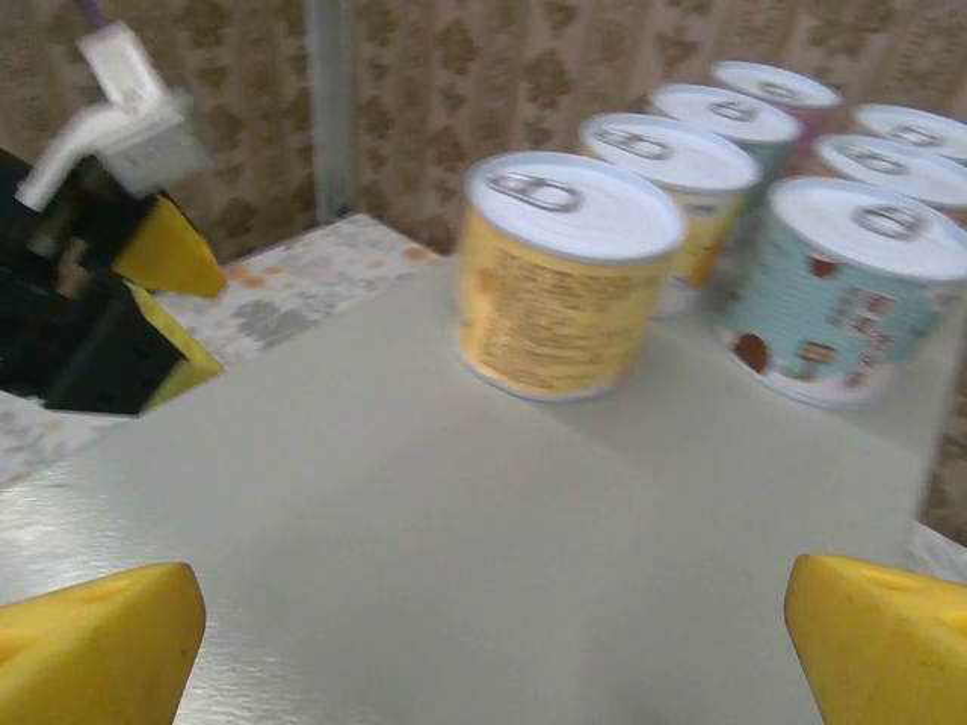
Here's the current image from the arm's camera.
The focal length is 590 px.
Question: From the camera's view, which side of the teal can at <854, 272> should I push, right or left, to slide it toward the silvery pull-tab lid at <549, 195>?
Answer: right

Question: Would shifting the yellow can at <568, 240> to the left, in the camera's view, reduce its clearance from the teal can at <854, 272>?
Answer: no

